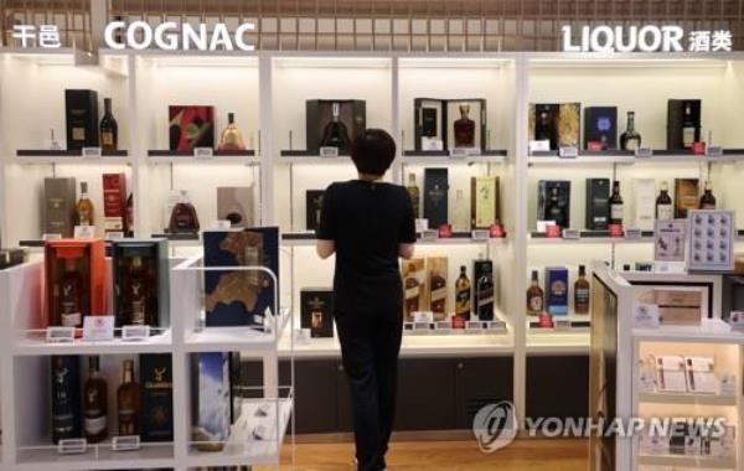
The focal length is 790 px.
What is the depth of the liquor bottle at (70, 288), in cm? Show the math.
Endpoints: (67, 259), (71, 327)
Real size ≈ 21.5 cm
Apparent size = √((71 - 67)² + (327 - 259)²) = 68 px
Distance = focal length · real size / apparent size = 790 · 21.5 / 68 = 249.8 cm
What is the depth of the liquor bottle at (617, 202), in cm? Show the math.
Endpoints: (616, 180), (616, 224)
Real size ≈ 26.7 cm
Apparent size = 224 - 180 = 44 px
Distance = focal length · real size / apparent size = 790 · 26.7 / 44 = 479.4 cm
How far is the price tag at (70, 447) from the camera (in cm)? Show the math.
Endpoints: (56, 447), (87, 445)
Real size ≈ 9.7 cm
Apparent size = √((87 - 56)² + (447 - 445)²) = 31 px
Distance = focal length · real size / apparent size = 790 · 9.7 / 31 = 247.2 cm
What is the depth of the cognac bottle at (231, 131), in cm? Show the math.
Endpoints: (231, 112), (231, 151)
Real size ≈ 22.8 cm
Apparent size = 151 - 112 = 39 px
Distance = focal length · real size / apparent size = 790 · 22.8 / 39 = 461.8 cm
